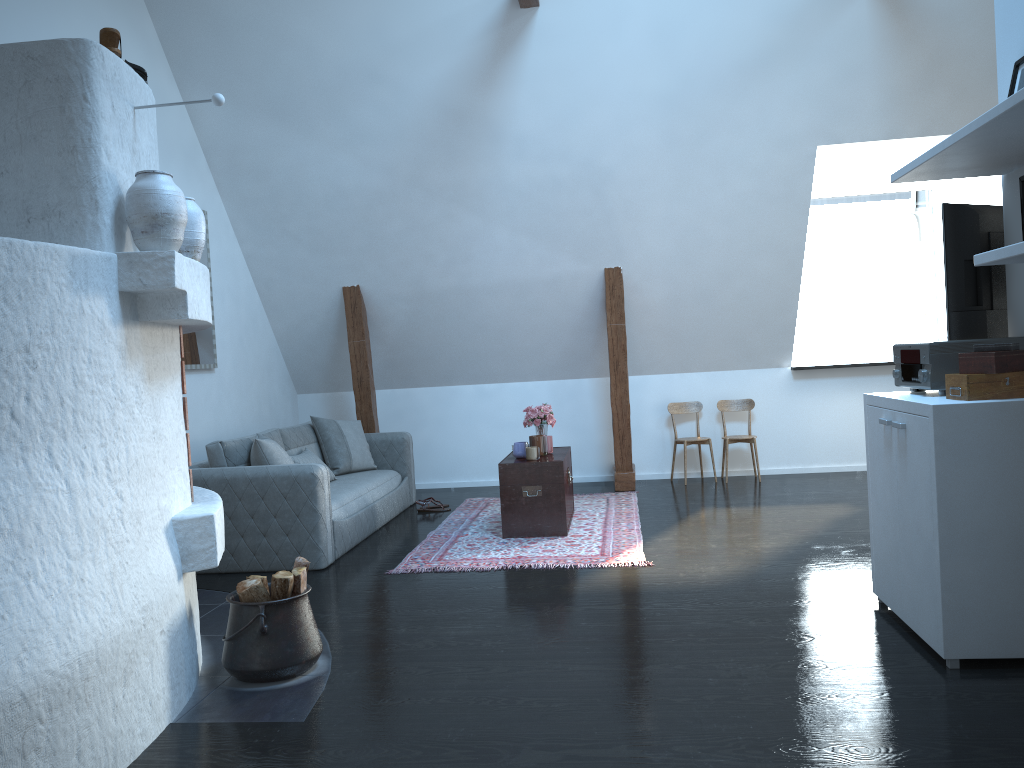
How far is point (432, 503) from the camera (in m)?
7.138
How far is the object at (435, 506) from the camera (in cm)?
702.3
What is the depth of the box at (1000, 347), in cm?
319.3
